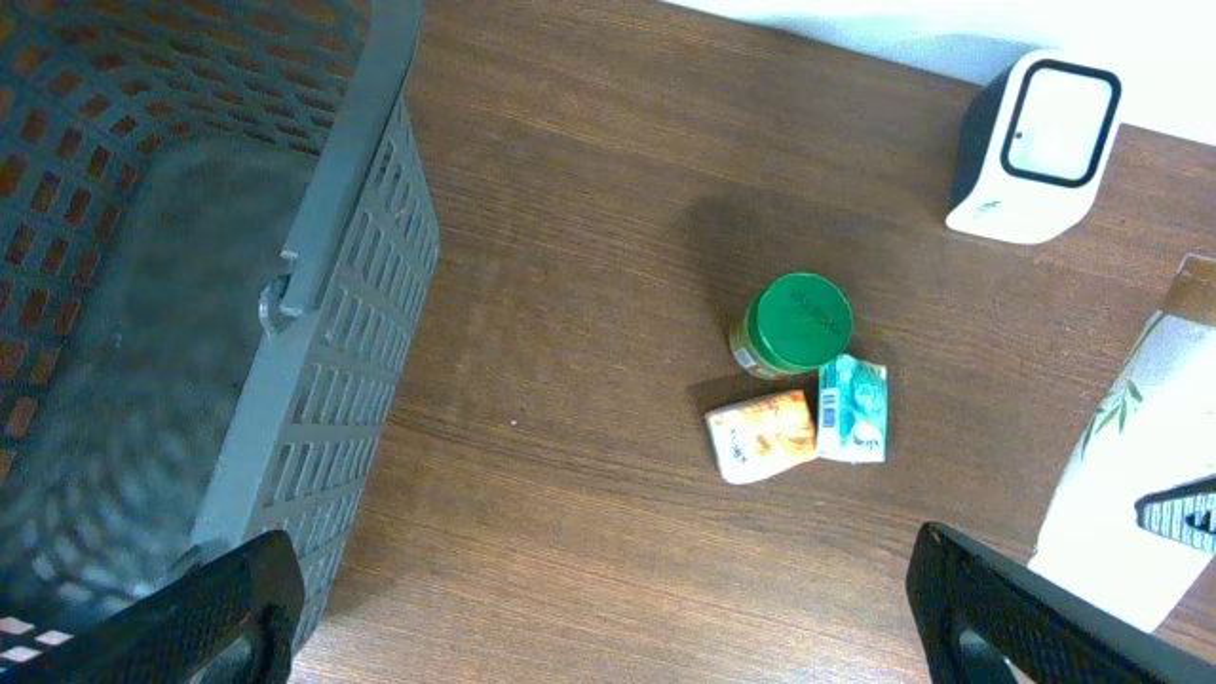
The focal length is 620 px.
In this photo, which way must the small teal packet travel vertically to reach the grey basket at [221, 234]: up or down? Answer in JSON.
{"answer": "up"}
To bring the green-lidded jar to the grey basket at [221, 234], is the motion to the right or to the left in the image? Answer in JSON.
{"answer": "left"}
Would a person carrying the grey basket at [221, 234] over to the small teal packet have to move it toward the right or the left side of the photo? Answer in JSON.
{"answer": "right"}
